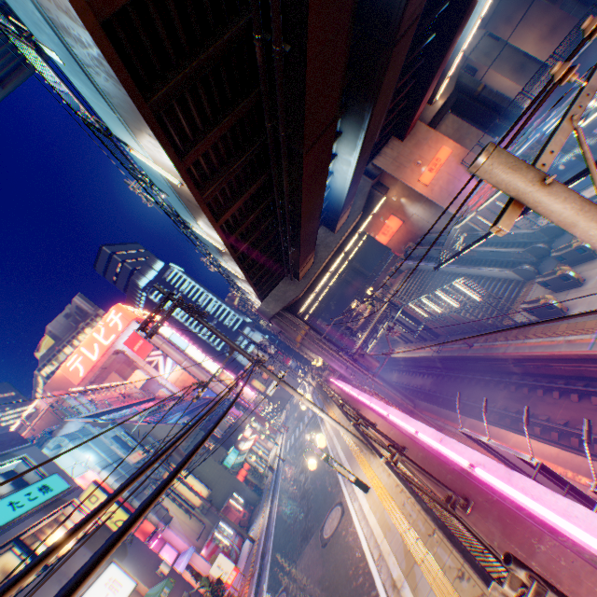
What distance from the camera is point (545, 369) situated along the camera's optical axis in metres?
16.1

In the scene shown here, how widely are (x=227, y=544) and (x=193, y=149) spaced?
21523mm

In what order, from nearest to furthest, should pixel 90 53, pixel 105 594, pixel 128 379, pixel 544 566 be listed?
pixel 544 566 < pixel 90 53 < pixel 105 594 < pixel 128 379

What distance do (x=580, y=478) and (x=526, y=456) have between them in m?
7.82

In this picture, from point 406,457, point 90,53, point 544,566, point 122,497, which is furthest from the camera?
point 122,497

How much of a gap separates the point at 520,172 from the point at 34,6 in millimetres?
7217

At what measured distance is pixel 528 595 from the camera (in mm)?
1791

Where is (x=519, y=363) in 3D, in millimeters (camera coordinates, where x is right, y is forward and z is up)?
(13084, 17703, -3845)

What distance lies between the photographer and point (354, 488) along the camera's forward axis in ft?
33.0

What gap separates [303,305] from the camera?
27.3 metres

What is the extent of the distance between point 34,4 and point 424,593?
11.5 metres

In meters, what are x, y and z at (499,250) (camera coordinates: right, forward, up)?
(15.92, 23.64, 3.80)

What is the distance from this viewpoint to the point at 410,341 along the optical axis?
35.9 metres

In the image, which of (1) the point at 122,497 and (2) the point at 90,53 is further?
(1) the point at 122,497

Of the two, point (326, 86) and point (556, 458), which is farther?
point (556, 458)

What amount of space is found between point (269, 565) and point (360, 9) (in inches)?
875

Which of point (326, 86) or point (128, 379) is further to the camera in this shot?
point (128, 379)

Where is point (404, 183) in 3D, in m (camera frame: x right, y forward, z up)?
(9.74, 27.45, 10.60)

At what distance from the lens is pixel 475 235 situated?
26.6 meters

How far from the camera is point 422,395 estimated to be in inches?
1091

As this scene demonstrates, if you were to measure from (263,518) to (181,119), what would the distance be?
21.3 m

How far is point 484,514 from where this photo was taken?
12.6ft

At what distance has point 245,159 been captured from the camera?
9.63m
